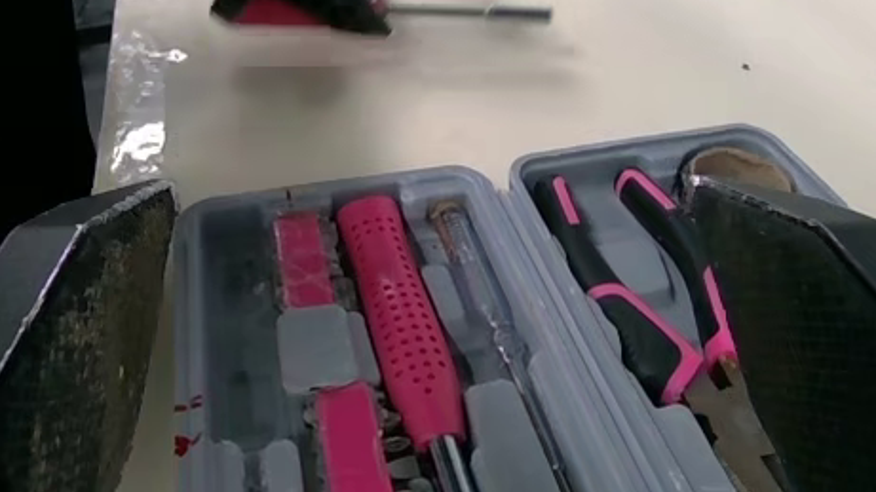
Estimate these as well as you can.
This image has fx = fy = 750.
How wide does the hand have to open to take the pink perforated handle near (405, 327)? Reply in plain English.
Just about 2.1 centimetres.
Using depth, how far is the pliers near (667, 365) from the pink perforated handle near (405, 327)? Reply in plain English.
The distance is about 7.9 centimetres.
